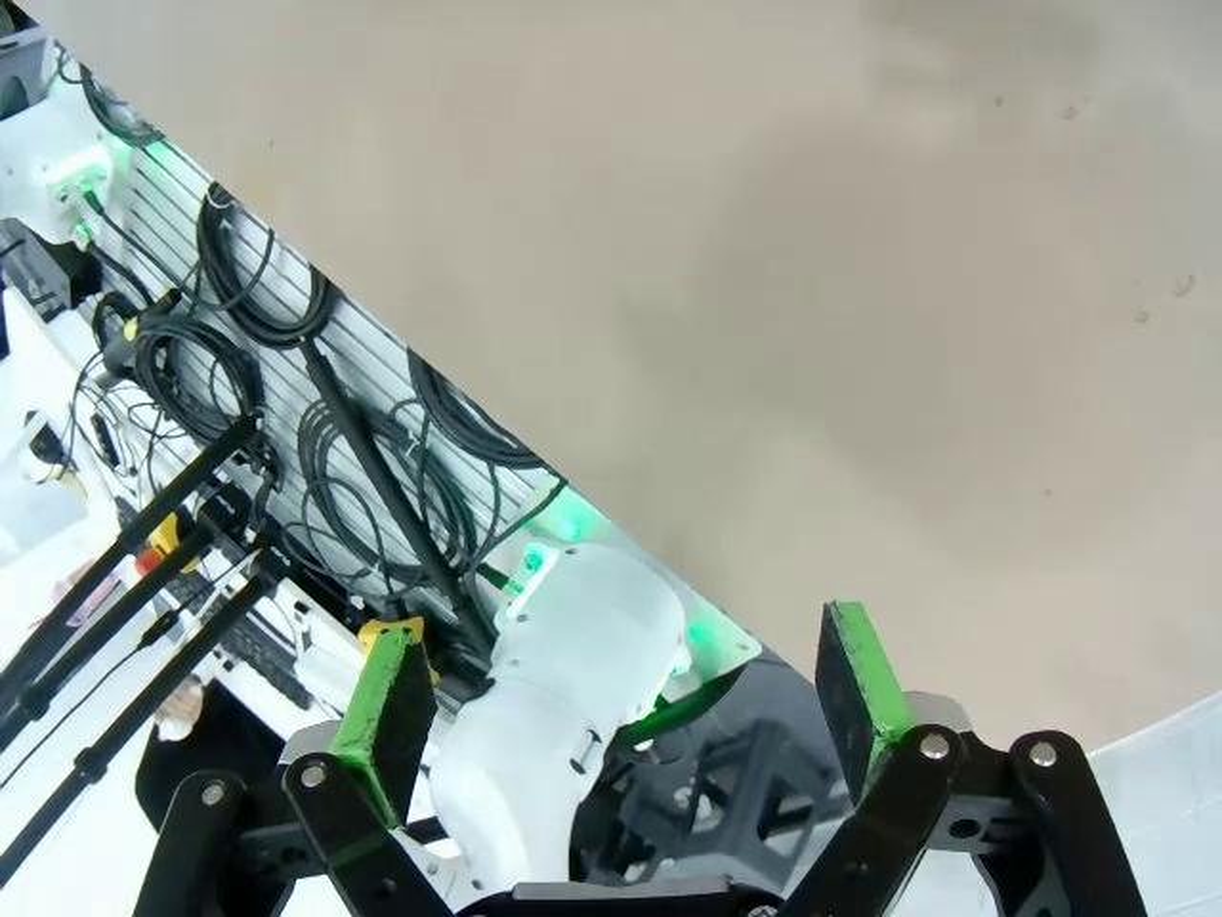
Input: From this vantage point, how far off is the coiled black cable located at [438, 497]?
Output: 64.9 cm.
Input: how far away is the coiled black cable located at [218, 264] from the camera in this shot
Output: 58.6 cm.
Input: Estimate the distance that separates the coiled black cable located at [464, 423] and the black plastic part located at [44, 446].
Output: 88.9 cm.
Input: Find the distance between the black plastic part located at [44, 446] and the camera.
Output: 88.7 cm.
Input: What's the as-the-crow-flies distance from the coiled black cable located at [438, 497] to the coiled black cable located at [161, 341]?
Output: 40.9 cm.
